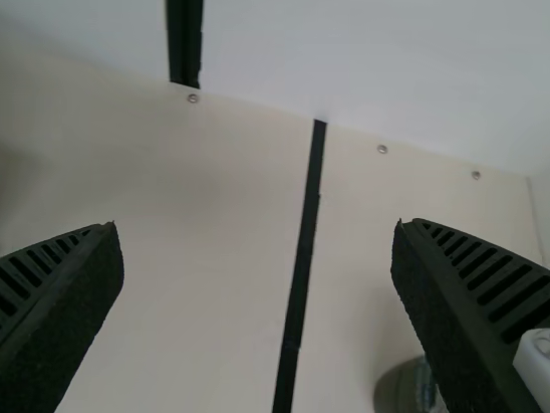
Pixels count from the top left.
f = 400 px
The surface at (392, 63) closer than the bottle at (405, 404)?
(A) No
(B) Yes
A
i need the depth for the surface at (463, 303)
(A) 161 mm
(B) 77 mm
B
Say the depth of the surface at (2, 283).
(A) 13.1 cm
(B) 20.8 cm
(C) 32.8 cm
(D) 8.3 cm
D
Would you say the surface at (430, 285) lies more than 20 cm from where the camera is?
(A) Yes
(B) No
B
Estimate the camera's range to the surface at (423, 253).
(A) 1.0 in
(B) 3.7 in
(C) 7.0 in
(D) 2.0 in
B
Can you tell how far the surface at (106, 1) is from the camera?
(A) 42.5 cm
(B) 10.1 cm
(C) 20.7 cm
A
